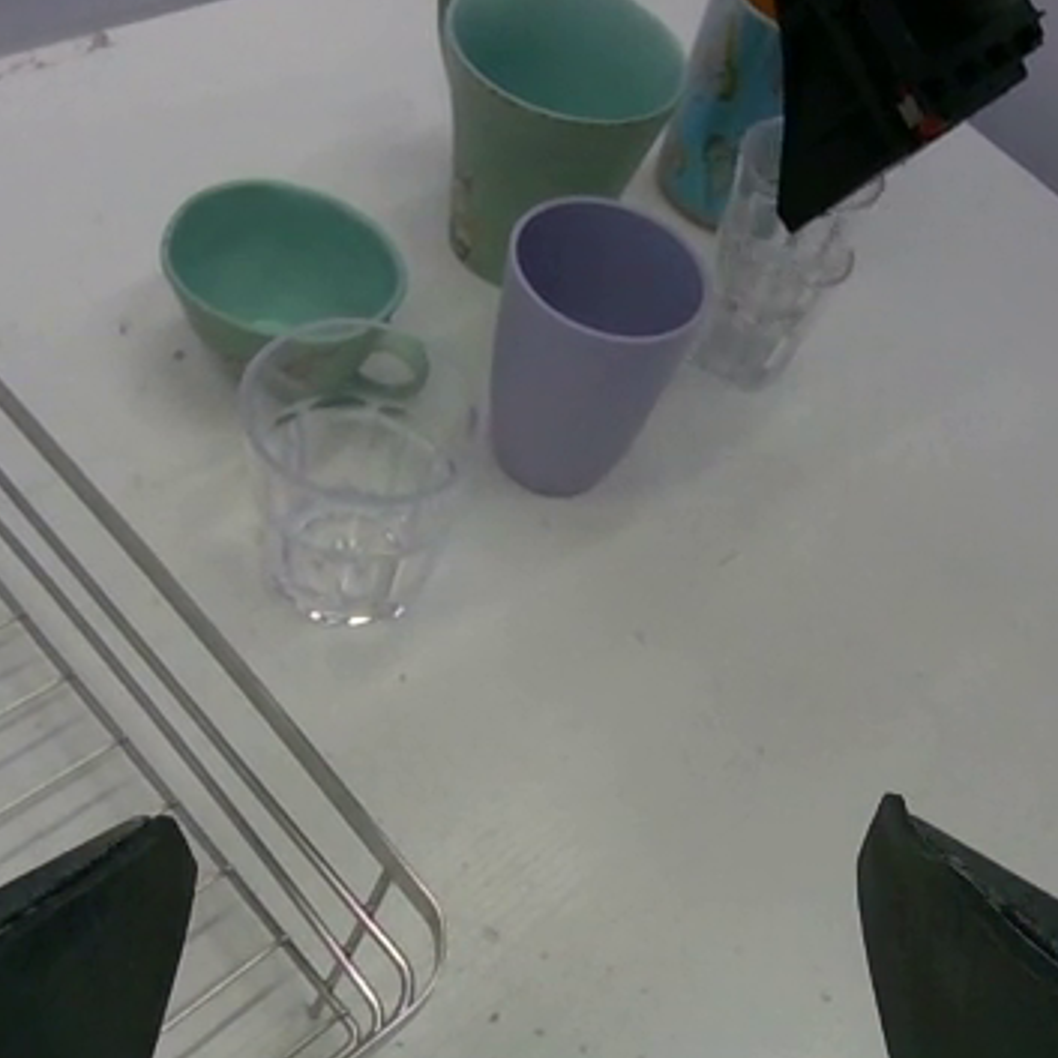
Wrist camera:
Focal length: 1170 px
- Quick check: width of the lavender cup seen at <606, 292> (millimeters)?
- I'd put it at 71 mm.
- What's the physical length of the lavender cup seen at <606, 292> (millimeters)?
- That's around 115 mm.
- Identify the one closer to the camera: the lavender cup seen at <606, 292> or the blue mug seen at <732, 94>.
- Looks like the lavender cup.
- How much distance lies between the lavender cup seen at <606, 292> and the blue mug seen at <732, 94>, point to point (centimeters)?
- Around 16 cm.
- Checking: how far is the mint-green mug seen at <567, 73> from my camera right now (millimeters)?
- Roughly 542 mm from the viewpoint.
